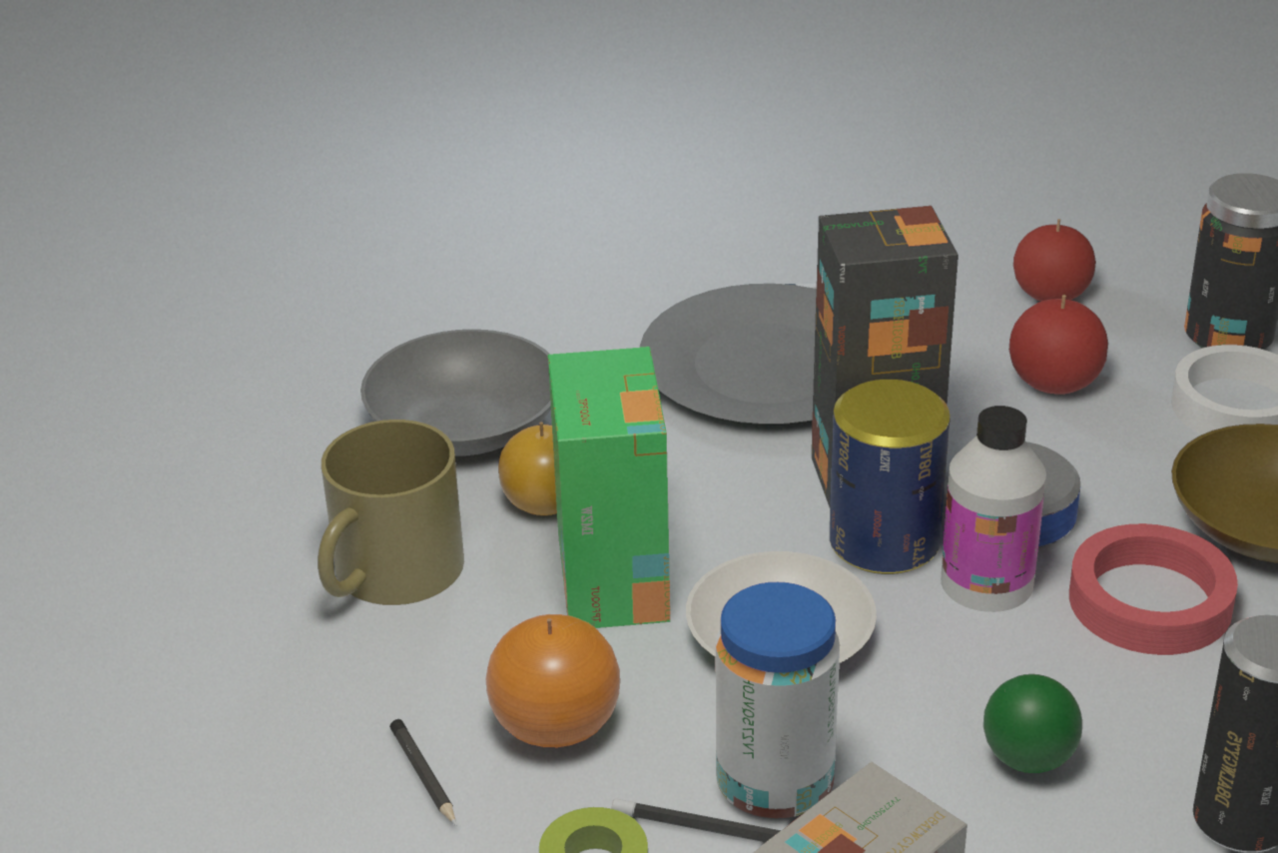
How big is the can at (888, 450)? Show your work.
Real span ≈ 12.7 cm
Opposite edges: (879, 573), (894, 379)
Span in pixels = √((894 - 879)² + (573 - 379)²) = 195 px
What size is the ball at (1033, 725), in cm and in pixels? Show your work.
Real span ≈ 5.5 cm
Opposite edges: (1033, 674), (1033, 772)
Span in pixels = 772 - 674 = 98 px
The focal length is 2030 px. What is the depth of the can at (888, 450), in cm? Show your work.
Depth = focal length × real span / span in pixels = 2030 × 12.7 / 195 = 132.2 cm
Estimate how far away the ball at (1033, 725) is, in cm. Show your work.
Depth = focal length × real span / span in pixels = 2030 × 5.5 / 98 = 113.9 cm
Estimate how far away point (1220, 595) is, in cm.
127.4
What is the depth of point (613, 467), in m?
1.23
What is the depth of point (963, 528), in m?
1.28
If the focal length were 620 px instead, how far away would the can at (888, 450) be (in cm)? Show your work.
Depth = focal length × real span / span in pixels = 620 × 12.7 / 195 = 40.4 cm
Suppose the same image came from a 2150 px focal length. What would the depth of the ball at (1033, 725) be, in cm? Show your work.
Depth = focal length × real span / span in pixels = 2150 × 5.5 / 98 = 120.7 cm
